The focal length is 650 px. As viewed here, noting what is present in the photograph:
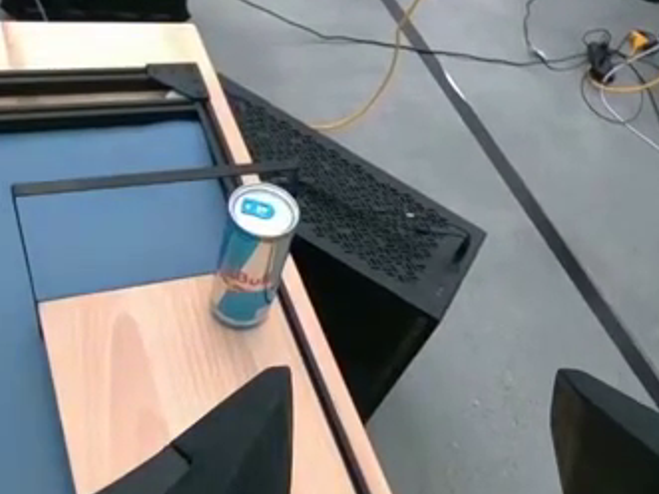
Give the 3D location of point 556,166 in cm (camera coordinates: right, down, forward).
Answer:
(83.7, -29.5, 234.2)

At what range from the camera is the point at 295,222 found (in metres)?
0.487

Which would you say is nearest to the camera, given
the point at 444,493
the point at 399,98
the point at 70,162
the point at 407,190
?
the point at 70,162

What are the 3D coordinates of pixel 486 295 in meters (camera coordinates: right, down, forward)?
(0.463, 0.144, 1.862)

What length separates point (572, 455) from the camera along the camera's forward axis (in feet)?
0.306

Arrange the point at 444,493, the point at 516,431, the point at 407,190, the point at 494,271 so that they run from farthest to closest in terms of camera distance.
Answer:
the point at 494,271 > the point at 516,431 > the point at 444,493 > the point at 407,190

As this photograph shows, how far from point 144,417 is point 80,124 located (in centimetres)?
36.4

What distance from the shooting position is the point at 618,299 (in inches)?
78.35

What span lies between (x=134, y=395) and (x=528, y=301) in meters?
1.575

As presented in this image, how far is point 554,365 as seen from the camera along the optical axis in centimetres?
176.5

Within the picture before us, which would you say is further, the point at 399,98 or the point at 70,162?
the point at 399,98

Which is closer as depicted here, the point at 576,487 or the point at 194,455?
the point at 194,455

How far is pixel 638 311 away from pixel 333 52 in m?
1.388

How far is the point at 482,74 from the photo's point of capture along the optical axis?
2580 mm

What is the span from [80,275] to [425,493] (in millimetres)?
1083

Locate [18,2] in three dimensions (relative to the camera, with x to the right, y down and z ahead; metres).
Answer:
(-0.841, -0.660, 1.851)

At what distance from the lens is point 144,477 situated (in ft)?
0.217

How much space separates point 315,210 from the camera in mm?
1118

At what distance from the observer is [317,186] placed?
115.6 cm

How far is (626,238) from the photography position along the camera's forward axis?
7.173 feet

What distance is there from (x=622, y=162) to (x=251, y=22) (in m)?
1.489

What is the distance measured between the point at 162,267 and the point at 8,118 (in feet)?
0.749

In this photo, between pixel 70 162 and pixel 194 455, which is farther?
pixel 70 162
